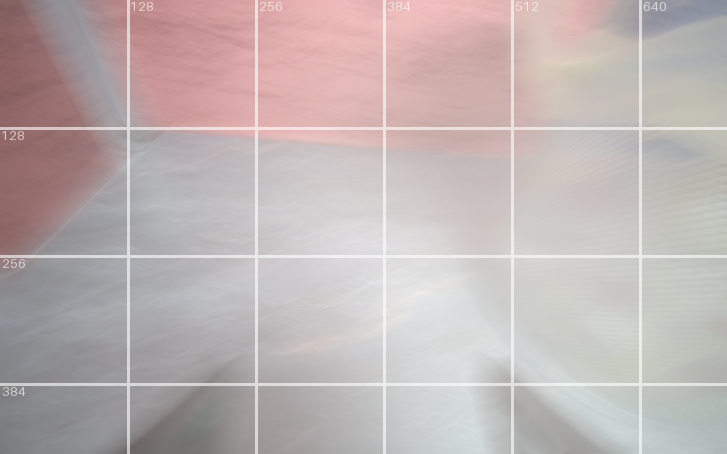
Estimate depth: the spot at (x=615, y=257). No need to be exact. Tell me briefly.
Estimated at 15 cm.
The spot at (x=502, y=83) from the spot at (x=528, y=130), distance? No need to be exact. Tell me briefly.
Looks like 11 cm.
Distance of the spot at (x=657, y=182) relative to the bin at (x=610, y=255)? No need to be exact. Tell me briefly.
Close to 4 cm.
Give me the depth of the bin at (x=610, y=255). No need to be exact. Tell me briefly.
Looks like 15 cm.
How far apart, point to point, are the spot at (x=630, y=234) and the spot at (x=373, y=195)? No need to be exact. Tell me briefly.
approx 24 cm
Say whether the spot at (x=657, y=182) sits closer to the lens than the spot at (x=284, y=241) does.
Yep
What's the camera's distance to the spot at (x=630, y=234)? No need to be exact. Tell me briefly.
The camera is 14 cm from the spot at (x=630, y=234).
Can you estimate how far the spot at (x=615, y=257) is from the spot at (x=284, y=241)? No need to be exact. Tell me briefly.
Best guess: 25 cm.
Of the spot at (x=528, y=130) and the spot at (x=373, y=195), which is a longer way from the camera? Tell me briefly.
That would be the spot at (x=528, y=130).
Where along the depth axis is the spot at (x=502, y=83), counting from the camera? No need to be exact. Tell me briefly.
Roughly 40 cm.
